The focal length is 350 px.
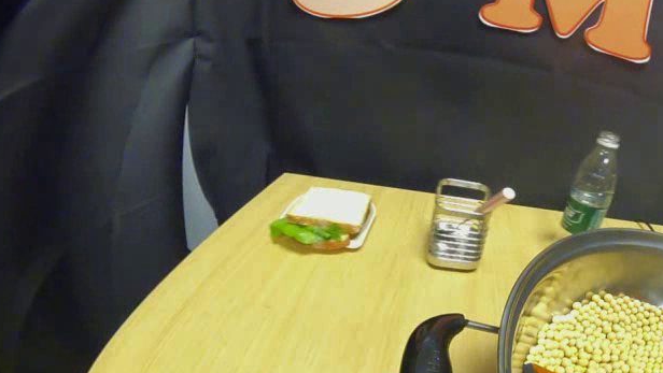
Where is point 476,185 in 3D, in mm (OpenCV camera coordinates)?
(200, -3, 448)

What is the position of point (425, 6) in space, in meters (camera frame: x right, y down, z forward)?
(0.146, -0.401, 0.574)

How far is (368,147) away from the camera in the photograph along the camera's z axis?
767 millimetres

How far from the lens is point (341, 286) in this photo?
0.404 m

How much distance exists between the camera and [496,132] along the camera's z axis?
0.638 meters

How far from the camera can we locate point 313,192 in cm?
53.9

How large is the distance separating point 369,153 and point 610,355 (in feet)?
2.198

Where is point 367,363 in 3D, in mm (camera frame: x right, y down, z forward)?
(20, 190, 291)

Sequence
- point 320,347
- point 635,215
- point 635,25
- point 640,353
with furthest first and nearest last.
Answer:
point 635,215
point 635,25
point 320,347
point 640,353

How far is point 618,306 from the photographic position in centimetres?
17.3

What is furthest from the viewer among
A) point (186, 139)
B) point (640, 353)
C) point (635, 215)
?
point (186, 139)

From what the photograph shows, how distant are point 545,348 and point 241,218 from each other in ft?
1.581

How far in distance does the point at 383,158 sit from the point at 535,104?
1.162ft

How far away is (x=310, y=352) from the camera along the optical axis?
1.012 ft

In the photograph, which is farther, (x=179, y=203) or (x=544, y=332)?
(x=179, y=203)

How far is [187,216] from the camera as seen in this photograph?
2.684 ft

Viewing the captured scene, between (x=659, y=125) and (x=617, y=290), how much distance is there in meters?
0.573

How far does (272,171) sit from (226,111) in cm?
21.7

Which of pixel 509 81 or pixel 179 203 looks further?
pixel 179 203

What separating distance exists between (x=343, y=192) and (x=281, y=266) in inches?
6.72

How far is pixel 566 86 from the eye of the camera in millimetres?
533

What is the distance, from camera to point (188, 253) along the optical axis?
2.729 ft

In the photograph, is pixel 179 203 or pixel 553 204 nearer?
pixel 553 204
